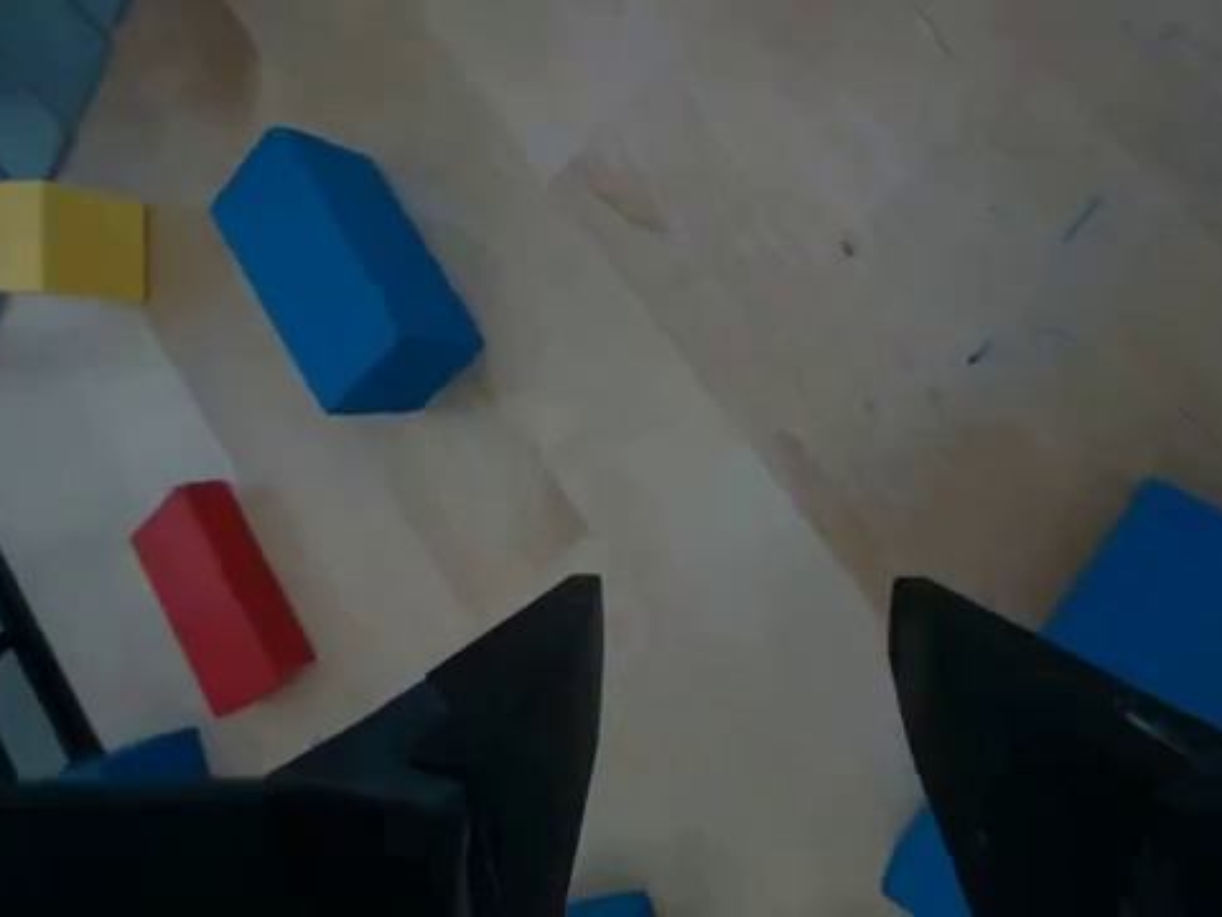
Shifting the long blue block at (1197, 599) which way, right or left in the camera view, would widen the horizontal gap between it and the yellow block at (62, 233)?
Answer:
right
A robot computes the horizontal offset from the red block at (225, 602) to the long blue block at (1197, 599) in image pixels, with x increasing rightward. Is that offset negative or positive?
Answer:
positive
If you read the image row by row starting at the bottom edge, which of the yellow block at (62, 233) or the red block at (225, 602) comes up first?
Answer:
the red block
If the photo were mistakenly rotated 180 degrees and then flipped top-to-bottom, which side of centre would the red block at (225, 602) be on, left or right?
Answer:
right
